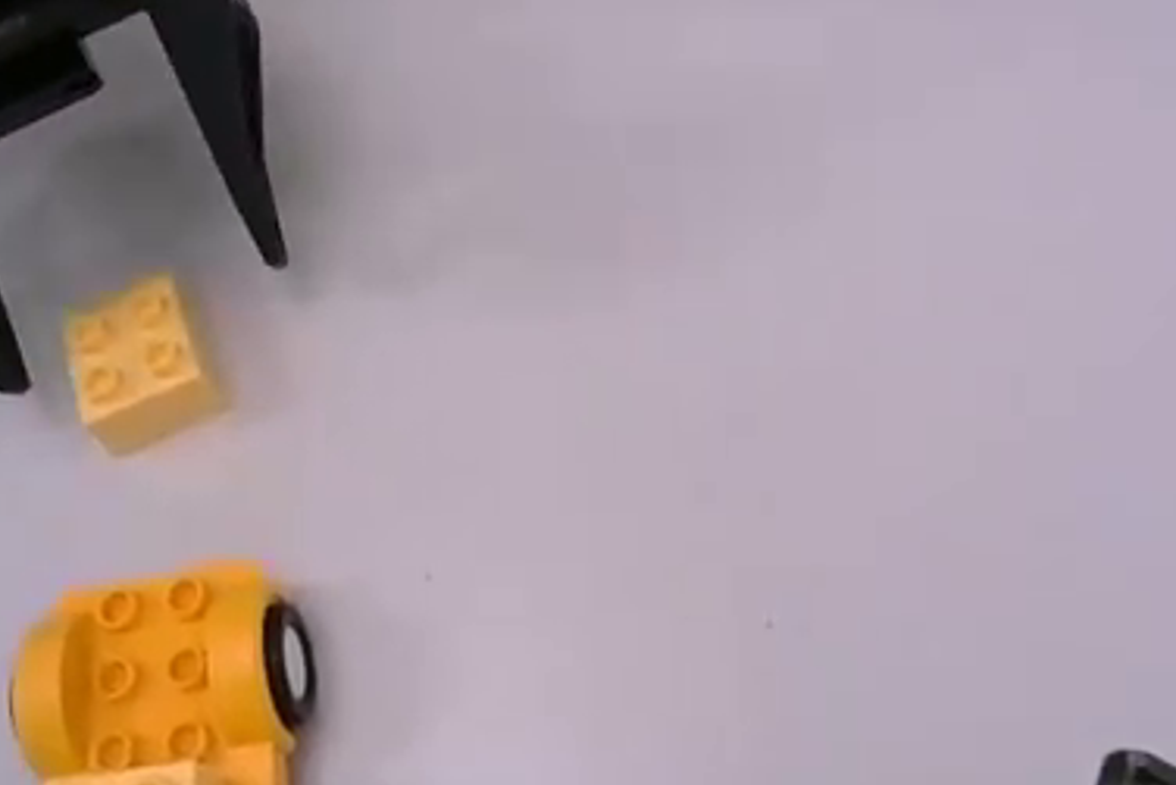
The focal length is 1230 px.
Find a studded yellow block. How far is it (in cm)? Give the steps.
Pixel: (145, 383)
Edge pixels: (105, 300), (163, 435)
Apparent size = sqrt((163 - 105)**2 + (435 - 300)**2) = 147 px
Actual size ~ 3.9 cm
Depth = focal length * actual size / apparent size = 1230 * 3.9 / 147 = 32.6 cm
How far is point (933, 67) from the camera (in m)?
0.33
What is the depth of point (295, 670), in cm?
26.9
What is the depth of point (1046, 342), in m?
0.29
